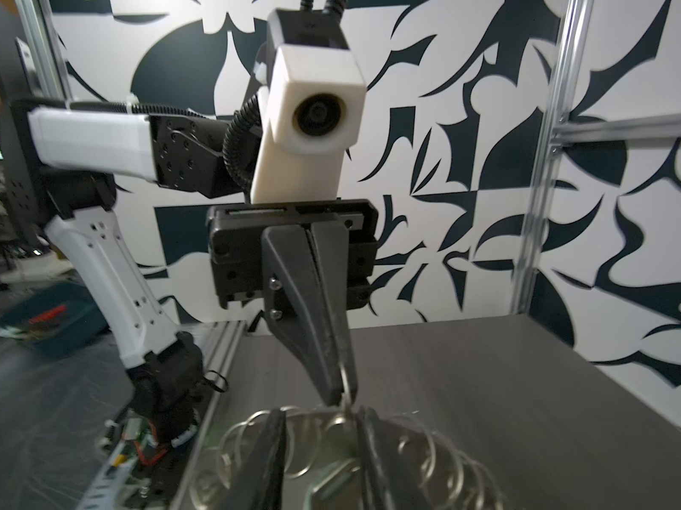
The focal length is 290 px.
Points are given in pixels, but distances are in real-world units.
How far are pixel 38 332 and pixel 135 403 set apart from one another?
48.2cm

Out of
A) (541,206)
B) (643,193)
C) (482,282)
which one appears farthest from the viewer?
(482,282)

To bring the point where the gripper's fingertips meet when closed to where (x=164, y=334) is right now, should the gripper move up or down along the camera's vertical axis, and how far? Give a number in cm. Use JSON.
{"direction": "down", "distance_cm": 5.2}

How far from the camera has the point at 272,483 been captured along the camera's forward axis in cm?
7.0

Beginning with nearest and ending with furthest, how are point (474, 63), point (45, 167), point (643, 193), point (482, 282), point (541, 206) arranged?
point (45, 167), point (643, 193), point (474, 63), point (541, 206), point (482, 282)

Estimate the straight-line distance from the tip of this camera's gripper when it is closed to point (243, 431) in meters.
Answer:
0.418

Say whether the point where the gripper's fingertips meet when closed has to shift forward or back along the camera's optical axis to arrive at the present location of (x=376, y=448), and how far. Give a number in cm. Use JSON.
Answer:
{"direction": "back", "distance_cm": 1.8}

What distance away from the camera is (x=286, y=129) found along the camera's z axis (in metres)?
0.109

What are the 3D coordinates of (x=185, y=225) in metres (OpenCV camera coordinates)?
(-0.367, -0.066, 0.652)

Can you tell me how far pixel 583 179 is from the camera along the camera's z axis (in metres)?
0.622

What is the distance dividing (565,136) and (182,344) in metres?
0.818

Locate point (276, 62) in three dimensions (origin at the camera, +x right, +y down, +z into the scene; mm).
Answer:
(-23, -64, 101)

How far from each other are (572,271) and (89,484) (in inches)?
36.56

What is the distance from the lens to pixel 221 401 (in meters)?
0.494

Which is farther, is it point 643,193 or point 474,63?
point 474,63

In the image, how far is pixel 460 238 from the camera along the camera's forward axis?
74.2 cm

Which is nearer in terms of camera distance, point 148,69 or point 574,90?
point 148,69

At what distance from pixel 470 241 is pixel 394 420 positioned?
1.538ft

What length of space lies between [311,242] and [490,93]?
685 millimetres

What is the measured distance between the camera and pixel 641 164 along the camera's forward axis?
0.521 m

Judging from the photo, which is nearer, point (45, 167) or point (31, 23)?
point (45, 167)

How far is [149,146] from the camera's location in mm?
264

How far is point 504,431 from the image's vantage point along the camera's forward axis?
442 millimetres

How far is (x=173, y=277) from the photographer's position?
2.250ft

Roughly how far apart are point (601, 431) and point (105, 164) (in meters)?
0.741

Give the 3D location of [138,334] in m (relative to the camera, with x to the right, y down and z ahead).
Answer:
(-0.265, 0.098, 0.358)

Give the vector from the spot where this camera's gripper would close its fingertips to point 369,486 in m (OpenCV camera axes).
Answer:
(0.014, 0.005, -0.019)
